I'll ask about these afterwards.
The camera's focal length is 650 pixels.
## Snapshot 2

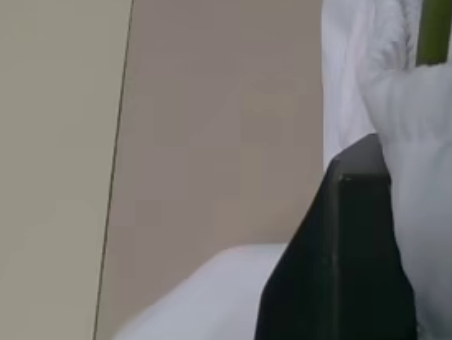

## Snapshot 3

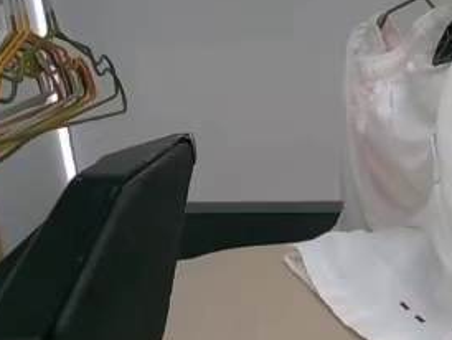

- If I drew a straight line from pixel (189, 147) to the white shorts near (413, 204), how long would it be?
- 52.1 centimetres.
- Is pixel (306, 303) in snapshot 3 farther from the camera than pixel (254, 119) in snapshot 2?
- Yes.
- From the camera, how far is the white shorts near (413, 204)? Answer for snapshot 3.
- 59.3 centimetres.
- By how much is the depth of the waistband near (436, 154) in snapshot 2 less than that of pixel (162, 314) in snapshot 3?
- 3.2 centimetres.
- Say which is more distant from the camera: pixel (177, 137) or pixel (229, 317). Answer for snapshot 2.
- Pixel (177, 137).
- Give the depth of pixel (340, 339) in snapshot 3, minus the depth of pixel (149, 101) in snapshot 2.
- 16.4 centimetres.
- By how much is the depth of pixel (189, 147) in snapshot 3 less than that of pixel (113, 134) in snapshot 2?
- 22.0 centimetres.
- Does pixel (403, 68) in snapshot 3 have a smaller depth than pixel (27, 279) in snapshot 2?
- No.
